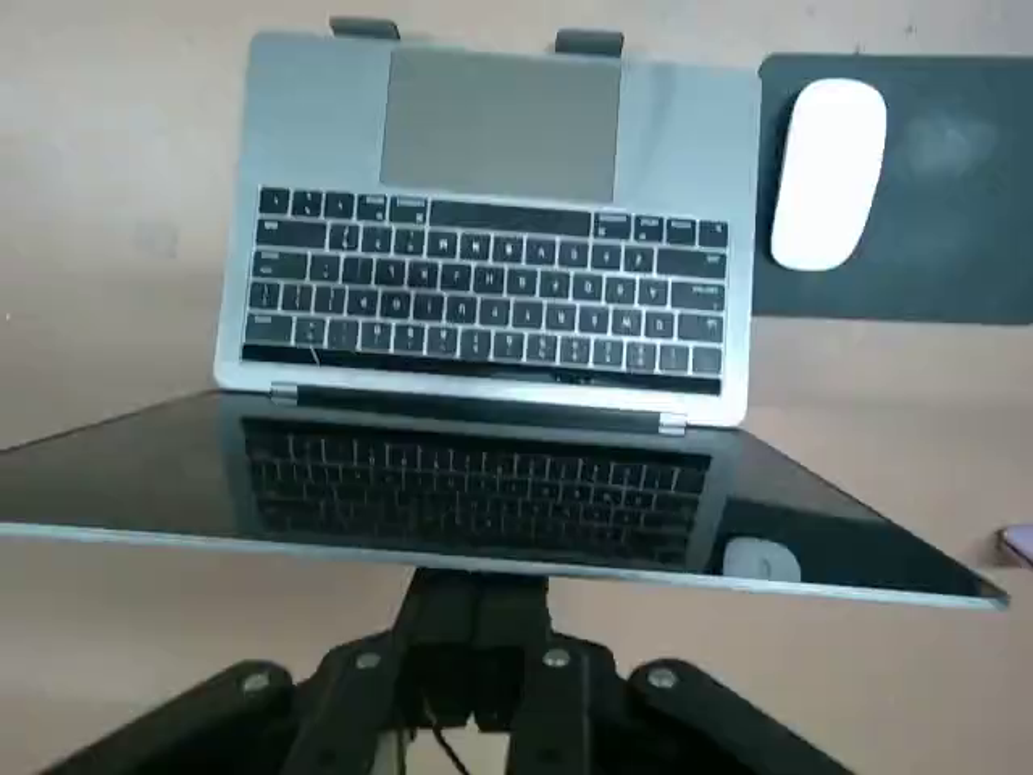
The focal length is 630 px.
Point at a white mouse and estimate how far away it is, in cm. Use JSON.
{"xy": [836, 125], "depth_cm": 37.2}
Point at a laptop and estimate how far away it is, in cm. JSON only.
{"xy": [468, 225], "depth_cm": 35.9}
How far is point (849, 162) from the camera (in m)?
0.376
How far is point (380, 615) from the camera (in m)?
0.512
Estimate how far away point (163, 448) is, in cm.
24.7
